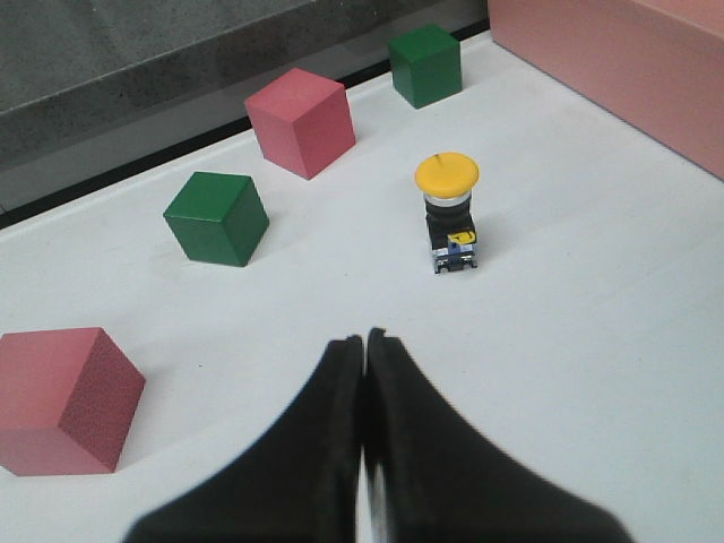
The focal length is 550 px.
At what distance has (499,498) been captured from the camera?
6.2 cm

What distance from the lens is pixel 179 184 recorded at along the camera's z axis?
0.492 m

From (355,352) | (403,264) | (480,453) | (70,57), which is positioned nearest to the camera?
(480,453)

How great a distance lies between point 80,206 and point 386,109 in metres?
0.288

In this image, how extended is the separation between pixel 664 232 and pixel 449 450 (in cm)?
34.4

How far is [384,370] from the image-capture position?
0.340ft

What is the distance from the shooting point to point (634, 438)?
0.279 meters

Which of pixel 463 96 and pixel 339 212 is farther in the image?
pixel 463 96

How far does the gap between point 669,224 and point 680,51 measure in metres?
0.114

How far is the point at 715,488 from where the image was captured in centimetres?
25.8

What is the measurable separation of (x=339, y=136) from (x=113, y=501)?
12.12 inches

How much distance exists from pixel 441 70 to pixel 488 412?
1.014 feet

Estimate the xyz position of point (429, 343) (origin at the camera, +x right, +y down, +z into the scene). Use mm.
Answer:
(41, 59, 338)

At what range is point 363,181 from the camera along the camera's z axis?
45.4cm

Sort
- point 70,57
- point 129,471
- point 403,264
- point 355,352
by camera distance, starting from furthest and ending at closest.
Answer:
1. point 70,57
2. point 403,264
3. point 129,471
4. point 355,352

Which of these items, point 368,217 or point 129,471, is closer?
point 129,471

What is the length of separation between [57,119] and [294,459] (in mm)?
467

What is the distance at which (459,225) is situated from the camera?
34.7cm

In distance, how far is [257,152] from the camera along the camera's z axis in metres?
0.507

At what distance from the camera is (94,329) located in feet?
1.023

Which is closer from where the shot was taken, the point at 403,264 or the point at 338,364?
the point at 338,364

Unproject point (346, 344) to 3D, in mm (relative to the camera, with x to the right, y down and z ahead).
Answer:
(-3, 21, 120)

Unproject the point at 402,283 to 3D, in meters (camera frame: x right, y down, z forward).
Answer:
(0.027, 0.025, 0.375)
